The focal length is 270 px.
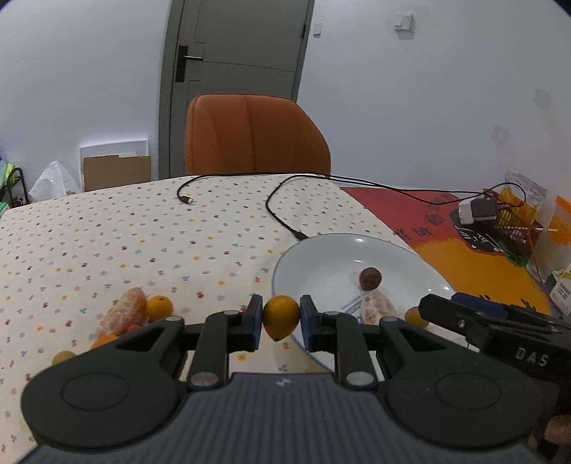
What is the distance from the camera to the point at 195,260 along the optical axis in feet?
0.948

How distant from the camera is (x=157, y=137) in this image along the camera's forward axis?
1385 mm

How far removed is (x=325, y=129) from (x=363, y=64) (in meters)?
0.453

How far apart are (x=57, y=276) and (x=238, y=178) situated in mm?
365

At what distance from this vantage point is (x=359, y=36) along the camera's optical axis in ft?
3.264

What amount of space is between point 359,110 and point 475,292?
1079 mm

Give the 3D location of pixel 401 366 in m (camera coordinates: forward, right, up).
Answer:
(0.066, 0.035, -0.038)

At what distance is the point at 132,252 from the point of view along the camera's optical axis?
280mm

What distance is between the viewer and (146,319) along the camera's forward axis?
0.655ft

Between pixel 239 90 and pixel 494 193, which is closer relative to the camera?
pixel 494 193

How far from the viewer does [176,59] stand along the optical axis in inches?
46.00

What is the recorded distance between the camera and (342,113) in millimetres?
1248

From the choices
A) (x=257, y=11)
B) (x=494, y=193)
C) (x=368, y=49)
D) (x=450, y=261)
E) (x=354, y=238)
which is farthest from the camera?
(x=257, y=11)

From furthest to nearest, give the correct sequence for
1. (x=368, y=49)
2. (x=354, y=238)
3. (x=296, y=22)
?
1. (x=296, y=22)
2. (x=368, y=49)
3. (x=354, y=238)

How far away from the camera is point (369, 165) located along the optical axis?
1.147m

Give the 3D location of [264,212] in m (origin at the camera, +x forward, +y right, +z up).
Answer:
(0.403, -0.028, 0.039)

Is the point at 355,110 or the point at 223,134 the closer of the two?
the point at 223,134

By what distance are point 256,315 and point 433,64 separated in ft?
3.494

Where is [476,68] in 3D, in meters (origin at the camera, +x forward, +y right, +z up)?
(0.559, 0.635, 0.559)

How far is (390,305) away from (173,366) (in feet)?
0.750

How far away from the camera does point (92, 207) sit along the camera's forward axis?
0.343 meters

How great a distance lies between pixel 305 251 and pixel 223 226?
0.440 feet

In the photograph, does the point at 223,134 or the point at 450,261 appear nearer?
the point at 450,261
